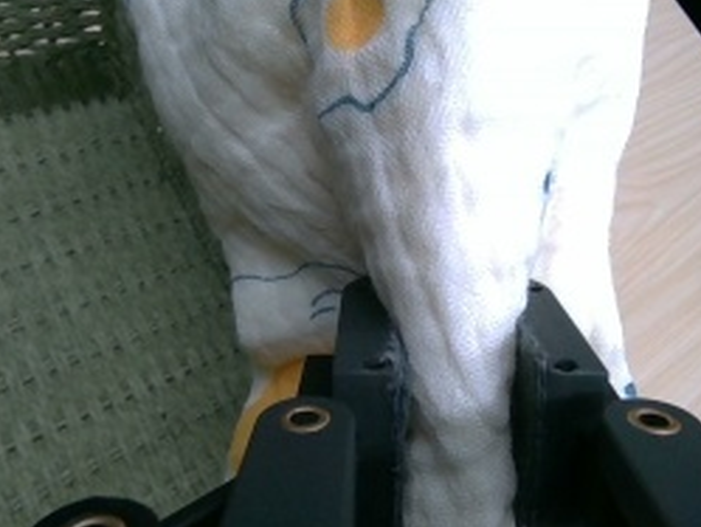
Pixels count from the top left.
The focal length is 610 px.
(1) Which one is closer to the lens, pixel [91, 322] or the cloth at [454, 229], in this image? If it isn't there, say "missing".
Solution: The cloth at [454, 229]
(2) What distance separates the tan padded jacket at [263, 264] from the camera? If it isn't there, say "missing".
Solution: missing
